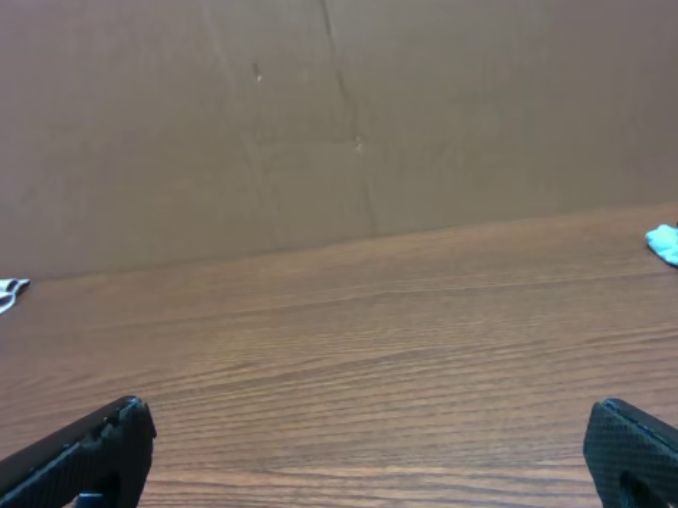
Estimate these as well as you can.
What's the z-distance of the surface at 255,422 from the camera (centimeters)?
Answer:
37.6 cm, roughly.
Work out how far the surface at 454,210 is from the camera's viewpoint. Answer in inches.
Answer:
It's 23.8 in away.
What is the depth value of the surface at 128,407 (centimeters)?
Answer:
The surface at 128,407 sits about 9.0 cm away.
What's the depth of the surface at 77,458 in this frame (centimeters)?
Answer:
Estimated at 7.4 cm.
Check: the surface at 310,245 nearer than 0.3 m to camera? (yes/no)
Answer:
no
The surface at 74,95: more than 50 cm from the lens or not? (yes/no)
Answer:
yes
